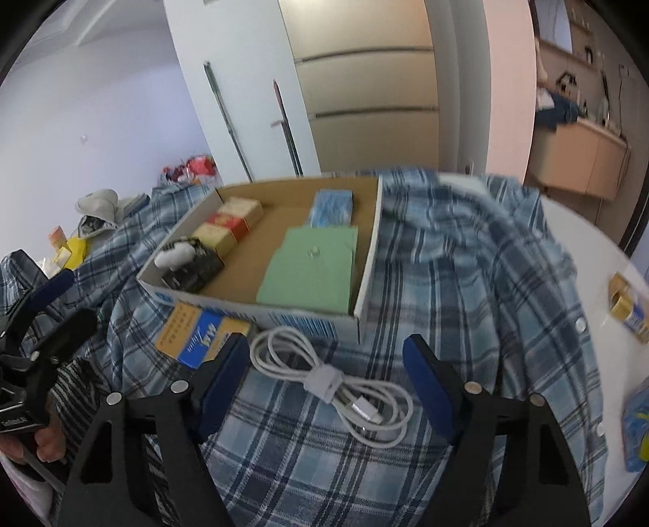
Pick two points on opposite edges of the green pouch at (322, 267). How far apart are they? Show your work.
Physical span ~ 7.2 cm
Endpoints: (269, 262), (353, 271)
Apparent span = sqrt((353 - 269)**2 + (271 - 262)**2) = 84 px
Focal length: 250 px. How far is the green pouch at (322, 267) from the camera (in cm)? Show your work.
Depth = focal length * physical span / apparent span = 250 * 7.2 / 84 = 21.4 cm
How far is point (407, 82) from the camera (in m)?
0.673
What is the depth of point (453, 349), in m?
0.158
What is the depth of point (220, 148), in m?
1.542
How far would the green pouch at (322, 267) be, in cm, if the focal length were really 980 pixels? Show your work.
Depth = focal length * physical span / apparent span = 980 * 7.2 / 84 = 84.0 cm
